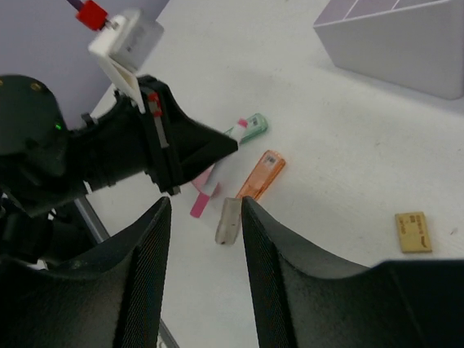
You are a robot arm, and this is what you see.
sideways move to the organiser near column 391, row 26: 0.15 meters to the right
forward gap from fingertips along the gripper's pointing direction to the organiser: 0.16 meters
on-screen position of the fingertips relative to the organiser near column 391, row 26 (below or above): below
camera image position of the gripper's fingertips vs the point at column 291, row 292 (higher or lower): higher
